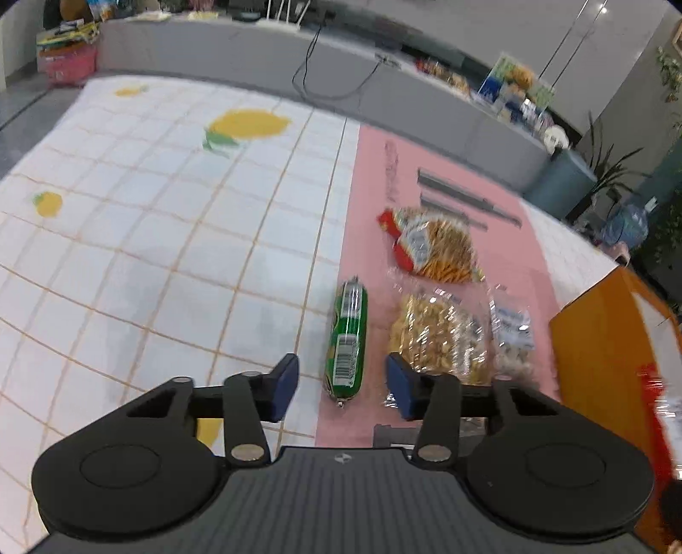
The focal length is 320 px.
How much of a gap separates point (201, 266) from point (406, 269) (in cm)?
15.6

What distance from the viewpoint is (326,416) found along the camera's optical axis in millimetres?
181

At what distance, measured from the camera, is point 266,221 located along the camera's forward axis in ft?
0.82

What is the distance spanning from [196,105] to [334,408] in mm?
369

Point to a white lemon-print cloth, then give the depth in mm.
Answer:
(171, 221), 217 mm

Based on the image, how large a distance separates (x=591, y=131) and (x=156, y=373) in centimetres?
209.6

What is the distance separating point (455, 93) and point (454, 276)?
125.5 cm

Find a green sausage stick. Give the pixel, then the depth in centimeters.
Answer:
(348,341), 19.1 centimeters

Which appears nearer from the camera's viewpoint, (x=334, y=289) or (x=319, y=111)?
(x=334, y=289)

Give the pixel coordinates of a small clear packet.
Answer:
(512,328)

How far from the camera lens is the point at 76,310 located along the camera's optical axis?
0.503 ft

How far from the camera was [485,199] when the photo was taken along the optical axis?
15.75 inches

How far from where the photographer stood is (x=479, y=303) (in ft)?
0.90

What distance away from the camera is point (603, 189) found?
1582mm

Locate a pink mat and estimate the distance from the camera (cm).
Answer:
(367,204), 30.4 cm

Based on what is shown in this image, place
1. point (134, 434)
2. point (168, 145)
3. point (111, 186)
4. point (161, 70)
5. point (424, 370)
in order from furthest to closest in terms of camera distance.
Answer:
point (161, 70), point (168, 145), point (111, 186), point (424, 370), point (134, 434)

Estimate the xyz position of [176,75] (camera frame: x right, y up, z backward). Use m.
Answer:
(-0.784, 0.993, -1.107)

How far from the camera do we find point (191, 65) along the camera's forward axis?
1.08 meters

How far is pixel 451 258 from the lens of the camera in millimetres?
261

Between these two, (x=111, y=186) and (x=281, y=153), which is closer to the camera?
(x=111, y=186)

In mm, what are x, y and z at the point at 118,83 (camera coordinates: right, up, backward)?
(-327, 295, -305)
